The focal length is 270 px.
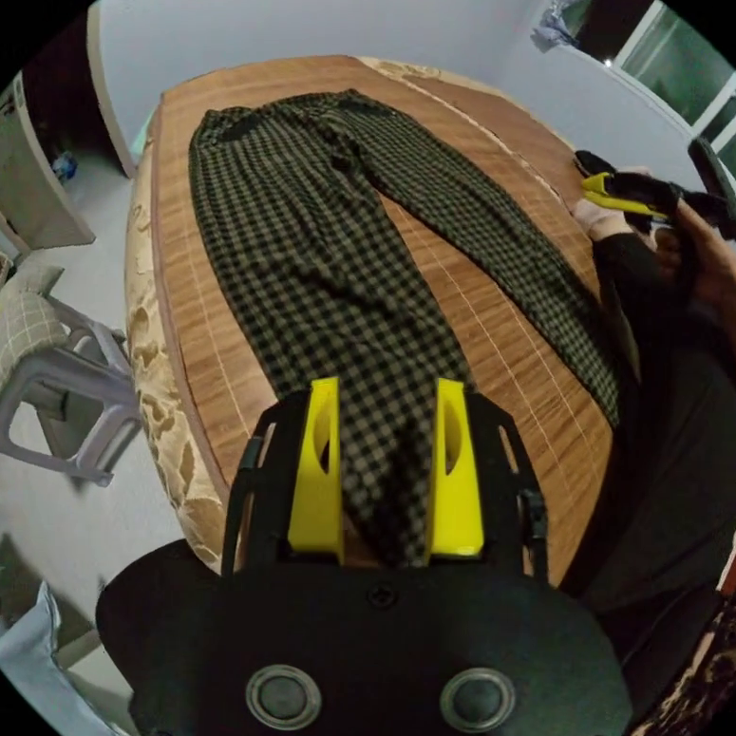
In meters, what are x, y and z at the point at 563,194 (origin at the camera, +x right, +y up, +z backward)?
(0.497, 0.465, -0.501)

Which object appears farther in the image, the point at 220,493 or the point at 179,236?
the point at 179,236

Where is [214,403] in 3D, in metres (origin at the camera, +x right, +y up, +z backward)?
(-0.141, -0.030, -0.222)

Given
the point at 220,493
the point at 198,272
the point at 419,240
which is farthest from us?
the point at 419,240

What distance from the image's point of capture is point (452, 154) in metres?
0.42

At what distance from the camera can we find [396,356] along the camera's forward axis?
10.15 inches

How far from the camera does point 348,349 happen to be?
0.25m

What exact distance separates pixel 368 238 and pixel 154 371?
275mm

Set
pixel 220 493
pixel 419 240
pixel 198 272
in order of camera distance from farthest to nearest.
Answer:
pixel 419 240 → pixel 198 272 → pixel 220 493

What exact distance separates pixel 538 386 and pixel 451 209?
11.13 inches

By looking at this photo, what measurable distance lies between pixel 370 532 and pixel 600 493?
0.34 metres

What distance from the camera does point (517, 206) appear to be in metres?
0.41

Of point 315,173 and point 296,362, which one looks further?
point 315,173

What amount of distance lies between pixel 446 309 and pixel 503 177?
425mm

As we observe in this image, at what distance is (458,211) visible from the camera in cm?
36.1

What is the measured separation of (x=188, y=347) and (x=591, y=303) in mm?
597

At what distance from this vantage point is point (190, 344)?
23.5cm

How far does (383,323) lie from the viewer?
26.7 centimetres

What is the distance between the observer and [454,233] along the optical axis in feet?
1.11

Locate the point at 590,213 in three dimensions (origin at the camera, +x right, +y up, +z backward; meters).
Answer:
(0.496, 0.366, -0.423)

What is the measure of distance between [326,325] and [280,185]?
9.02 inches

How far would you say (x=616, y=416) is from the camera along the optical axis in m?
0.30

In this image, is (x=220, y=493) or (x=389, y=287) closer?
(x=220, y=493)
